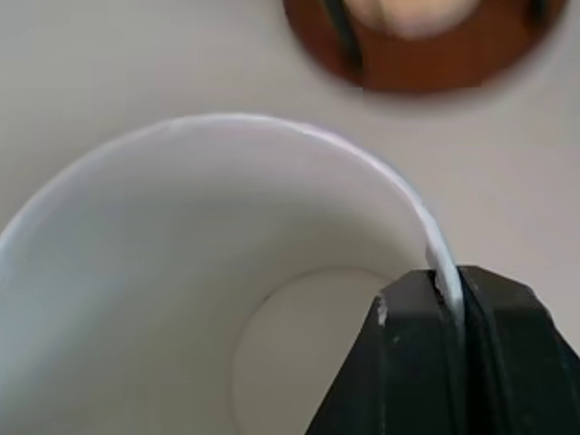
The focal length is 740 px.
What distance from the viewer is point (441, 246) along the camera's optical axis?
3.32 inches

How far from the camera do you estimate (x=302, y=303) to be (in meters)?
0.163

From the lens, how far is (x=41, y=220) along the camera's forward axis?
10.2 centimetres

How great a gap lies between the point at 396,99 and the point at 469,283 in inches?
6.85

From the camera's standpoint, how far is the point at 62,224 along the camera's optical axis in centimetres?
10.4

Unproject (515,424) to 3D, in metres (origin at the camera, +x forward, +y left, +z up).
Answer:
(0.061, -0.019, -0.018)

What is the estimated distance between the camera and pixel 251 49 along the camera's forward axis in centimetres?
26.7

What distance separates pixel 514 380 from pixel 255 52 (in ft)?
0.712

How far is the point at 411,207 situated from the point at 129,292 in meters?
0.051

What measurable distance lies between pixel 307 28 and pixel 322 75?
1.7 centimetres

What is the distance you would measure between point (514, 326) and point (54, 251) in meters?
0.064

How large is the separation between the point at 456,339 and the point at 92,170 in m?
0.053

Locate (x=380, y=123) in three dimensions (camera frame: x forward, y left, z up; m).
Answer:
(0.247, -0.031, 0.032)

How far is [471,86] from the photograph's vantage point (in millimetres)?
240

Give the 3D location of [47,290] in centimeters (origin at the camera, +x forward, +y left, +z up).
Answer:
(10.6, 3.4, -1.0)

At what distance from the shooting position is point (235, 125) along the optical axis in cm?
9.3

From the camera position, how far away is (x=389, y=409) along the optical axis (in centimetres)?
6.3

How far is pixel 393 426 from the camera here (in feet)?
0.200
